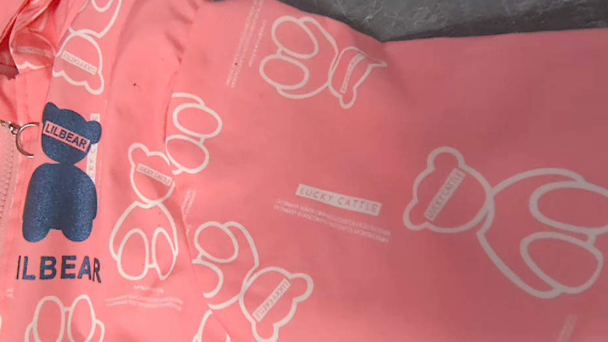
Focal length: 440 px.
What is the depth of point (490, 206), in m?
0.17
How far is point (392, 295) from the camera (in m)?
0.18
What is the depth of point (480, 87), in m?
0.19
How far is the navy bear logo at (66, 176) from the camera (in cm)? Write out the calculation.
Real size: about 3.5 cm
Opposite edges: (34, 171), (92, 181)
Size in pixels = sqrt((92 - 34)^2 + (181 - 171)^2) = 59 px
Depth = focal length * real size / size in pixels = 440 * 3.5 / 59 = 26.1 cm
